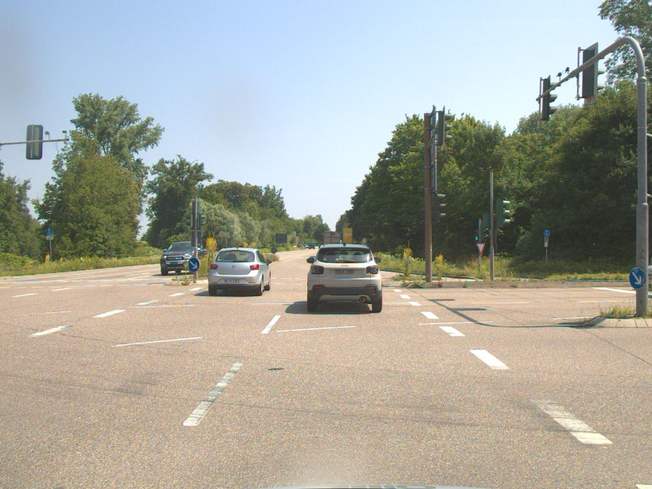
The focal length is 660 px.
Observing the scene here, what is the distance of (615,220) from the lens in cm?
3917

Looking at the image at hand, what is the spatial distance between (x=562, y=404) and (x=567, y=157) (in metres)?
39.8

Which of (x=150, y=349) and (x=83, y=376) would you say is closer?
(x=83, y=376)

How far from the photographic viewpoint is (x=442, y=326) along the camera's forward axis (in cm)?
1245

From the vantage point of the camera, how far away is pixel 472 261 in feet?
155

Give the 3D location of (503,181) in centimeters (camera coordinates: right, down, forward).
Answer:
(1302, -437, 4796)

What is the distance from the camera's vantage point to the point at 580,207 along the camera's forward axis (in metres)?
42.0

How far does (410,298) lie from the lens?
2002cm

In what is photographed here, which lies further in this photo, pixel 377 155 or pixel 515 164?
pixel 377 155

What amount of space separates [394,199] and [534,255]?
2480 centimetres

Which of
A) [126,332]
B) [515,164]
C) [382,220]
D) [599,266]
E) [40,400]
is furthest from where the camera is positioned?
[382,220]

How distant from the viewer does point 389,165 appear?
70.5 meters

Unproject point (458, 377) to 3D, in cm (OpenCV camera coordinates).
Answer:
(154, 148, 761)

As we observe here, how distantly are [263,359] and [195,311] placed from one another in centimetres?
695

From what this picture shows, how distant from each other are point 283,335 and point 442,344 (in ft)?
9.08

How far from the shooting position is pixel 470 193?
160 ft

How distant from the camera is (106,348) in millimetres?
9950

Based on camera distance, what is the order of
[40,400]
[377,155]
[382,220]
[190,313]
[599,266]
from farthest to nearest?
[377,155], [382,220], [599,266], [190,313], [40,400]

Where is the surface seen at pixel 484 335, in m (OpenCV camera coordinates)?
(2.67, 1.47, 11.02)

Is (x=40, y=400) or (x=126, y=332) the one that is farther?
(x=126, y=332)

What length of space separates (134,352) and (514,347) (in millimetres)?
5571

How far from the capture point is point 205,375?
7.82 meters

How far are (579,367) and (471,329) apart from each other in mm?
4076
